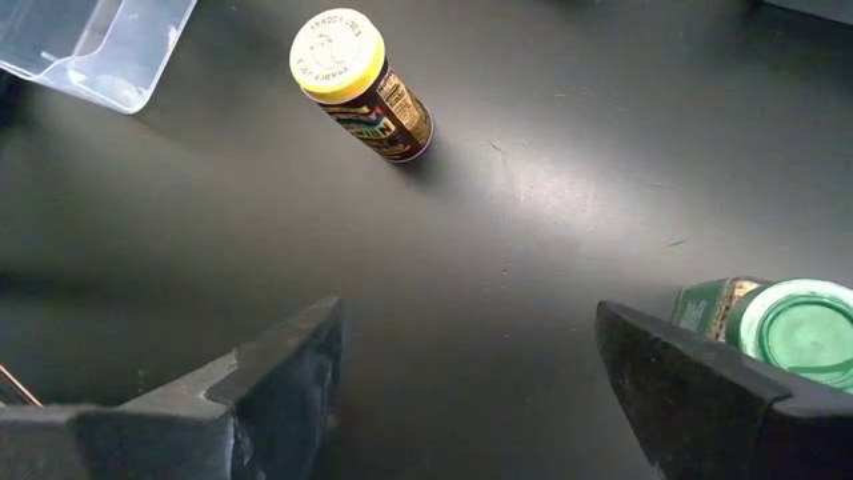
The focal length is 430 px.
Query: If a robot misplaced the yellow-lidded jar seen at x=344, y=75 onto the green lid's location, which direction in the image fixes it, left or right?
[a] left
[b] right
Result: a
Query: Taking x as the pixel column, increasing rightward, which object would argmin over x return: the green lid or the yellow-lidded jar seen at x=344, y=75?
[a] the green lid
[b] the yellow-lidded jar
Result: b
Query: Would a camera move just long enough to touch the green lid be too short to touch the yellow-lidded jar seen at x=344, y=75?
[a] no
[b] yes
Result: b
Query: Adding atmospheric haze in post, where far objects fade toward gray, which of the green lid or the yellow-lidded jar seen at x=344, y=75 would keep more of its original color?
[a] the yellow-lidded jar
[b] the green lid
Result: b
Query: After a horizontal flip of this photo, the green-lidded jar seen at x=707, y=299 would be on which side of the gripper: right or left?
[a] left
[b] right
Result: a
